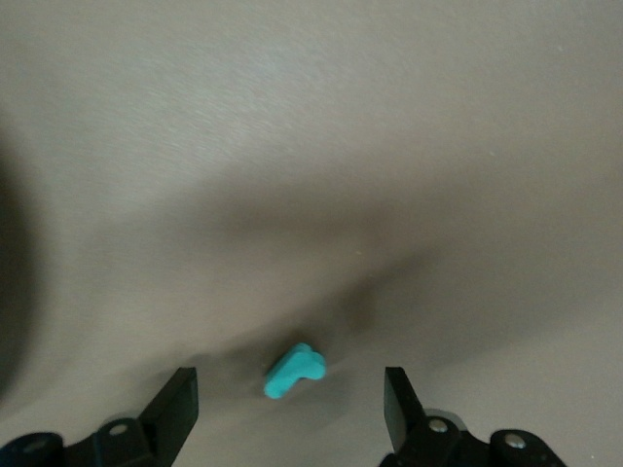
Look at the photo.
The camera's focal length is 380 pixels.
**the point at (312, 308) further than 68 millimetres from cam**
Yes.

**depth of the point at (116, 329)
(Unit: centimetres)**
Depth: 15.2 centimetres.

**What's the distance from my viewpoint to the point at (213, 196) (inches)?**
About 5.8 inches.

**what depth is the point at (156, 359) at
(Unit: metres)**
Roughly 0.156 metres from the viewpoint.

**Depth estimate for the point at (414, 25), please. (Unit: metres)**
I'd say 0.141 metres.

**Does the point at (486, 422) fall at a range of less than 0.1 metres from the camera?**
No.

